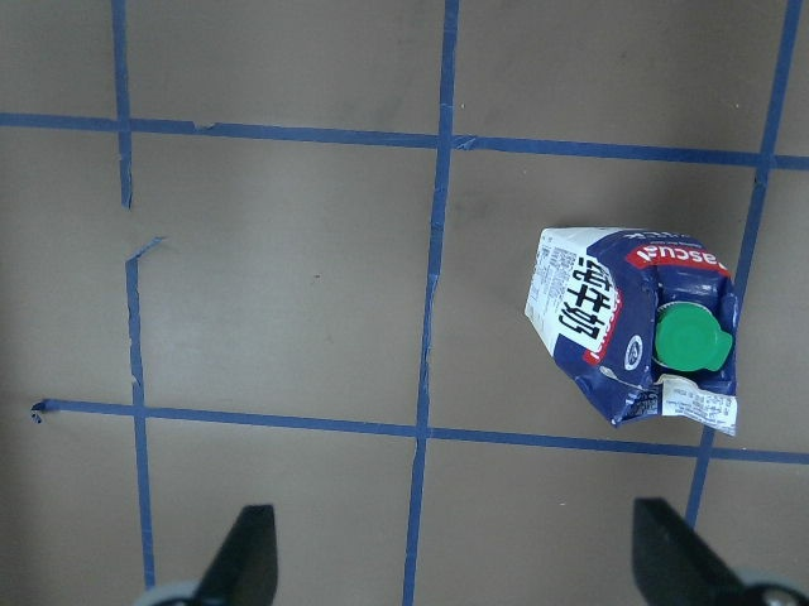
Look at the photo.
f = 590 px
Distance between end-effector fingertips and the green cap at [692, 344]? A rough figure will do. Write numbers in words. Seventeen centimetres.
